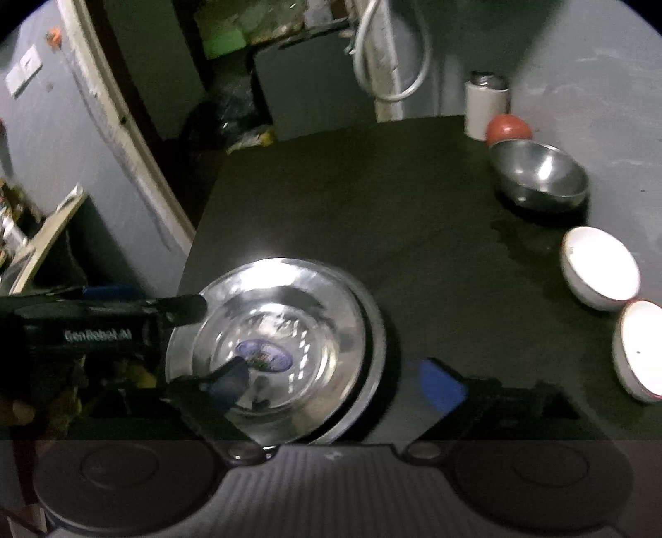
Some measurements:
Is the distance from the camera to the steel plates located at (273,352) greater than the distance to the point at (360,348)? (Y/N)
Y
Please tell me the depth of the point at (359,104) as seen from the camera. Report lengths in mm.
1004 millimeters
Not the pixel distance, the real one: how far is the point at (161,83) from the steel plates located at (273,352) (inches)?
71.6 inches
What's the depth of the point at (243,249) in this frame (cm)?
34.0 centimeters
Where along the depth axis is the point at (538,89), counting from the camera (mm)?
274 millimeters
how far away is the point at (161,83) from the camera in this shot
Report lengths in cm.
122.7 centimeters
